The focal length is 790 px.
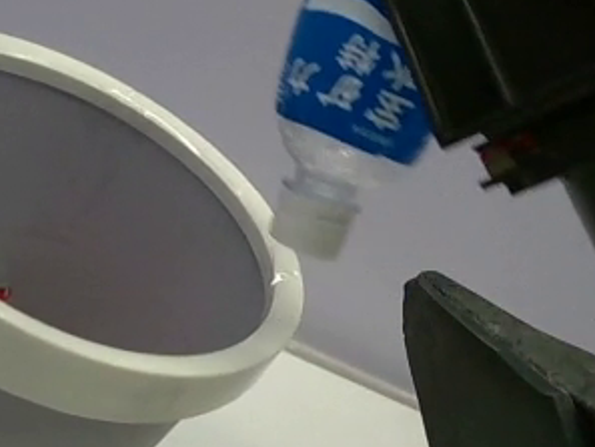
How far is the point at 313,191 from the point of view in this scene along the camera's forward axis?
29.2cm

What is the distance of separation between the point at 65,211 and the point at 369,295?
0.497 m

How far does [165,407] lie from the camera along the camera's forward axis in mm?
307

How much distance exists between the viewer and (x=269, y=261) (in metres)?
0.429

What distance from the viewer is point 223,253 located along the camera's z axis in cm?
46.0

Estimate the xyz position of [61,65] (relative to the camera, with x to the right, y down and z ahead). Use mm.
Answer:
(-142, -95, 456)

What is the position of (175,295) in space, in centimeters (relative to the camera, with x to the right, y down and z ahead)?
(-7.5, 4.4, 47.2)

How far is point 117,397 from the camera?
28.8 centimetres

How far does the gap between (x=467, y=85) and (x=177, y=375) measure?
0.495 feet

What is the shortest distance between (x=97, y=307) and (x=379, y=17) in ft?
1.011

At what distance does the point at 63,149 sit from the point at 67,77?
46 mm

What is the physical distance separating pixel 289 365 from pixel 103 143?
464mm

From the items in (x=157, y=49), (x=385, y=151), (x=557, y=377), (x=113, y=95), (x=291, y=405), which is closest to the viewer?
(x=557, y=377)

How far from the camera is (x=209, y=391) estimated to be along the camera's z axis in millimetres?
321

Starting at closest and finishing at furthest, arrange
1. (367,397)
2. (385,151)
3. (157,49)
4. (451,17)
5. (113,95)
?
(451,17) < (385,151) < (113,95) < (157,49) < (367,397)

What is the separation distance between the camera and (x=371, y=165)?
0.931 feet

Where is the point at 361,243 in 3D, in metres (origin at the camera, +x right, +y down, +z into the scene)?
(0.069, 0.022, 0.880)

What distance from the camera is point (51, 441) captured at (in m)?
0.316

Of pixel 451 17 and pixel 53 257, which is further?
pixel 53 257

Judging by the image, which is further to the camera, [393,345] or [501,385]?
[393,345]

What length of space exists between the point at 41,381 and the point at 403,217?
2.066ft

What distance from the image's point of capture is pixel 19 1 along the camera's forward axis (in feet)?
2.279
